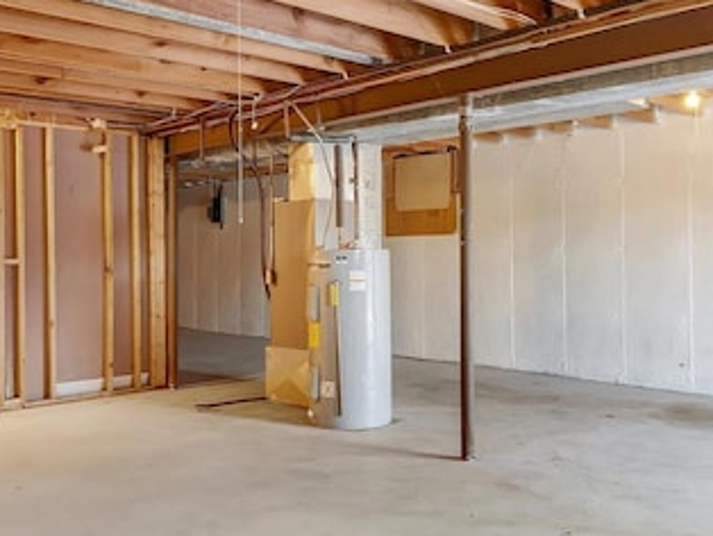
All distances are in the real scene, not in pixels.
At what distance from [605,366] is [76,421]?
427 cm

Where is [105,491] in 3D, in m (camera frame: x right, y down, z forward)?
(-1.19, 1.06, 3.64)

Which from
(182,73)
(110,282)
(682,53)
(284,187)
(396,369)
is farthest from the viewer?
(284,187)

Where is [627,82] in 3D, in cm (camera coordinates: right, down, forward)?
(137, -94, 369)

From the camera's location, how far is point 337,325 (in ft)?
15.6

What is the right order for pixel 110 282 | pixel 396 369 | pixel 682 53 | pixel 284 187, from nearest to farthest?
pixel 682 53 → pixel 110 282 → pixel 396 369 → pixel 284 187

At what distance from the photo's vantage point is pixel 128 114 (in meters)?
6.05

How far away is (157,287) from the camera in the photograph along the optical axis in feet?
21.1

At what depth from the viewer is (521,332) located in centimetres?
712

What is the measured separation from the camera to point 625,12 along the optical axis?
10.2 feet

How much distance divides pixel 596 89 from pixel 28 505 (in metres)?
3.39

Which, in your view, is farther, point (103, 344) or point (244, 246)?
point (244, 246)

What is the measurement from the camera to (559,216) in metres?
6.80

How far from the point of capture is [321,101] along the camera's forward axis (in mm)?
4811

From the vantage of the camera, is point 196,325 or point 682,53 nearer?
point 682,53

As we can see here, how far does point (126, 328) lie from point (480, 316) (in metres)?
3.37

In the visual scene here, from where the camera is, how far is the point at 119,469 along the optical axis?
4.01 metres

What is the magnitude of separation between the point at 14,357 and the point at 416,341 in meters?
4.03

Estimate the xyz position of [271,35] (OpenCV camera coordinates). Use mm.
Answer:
(-406, -1124, 3588)

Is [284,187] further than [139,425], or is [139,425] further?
[284,187]

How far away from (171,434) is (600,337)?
3.76m

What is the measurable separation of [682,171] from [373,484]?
3883 mm

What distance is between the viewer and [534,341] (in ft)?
23.0
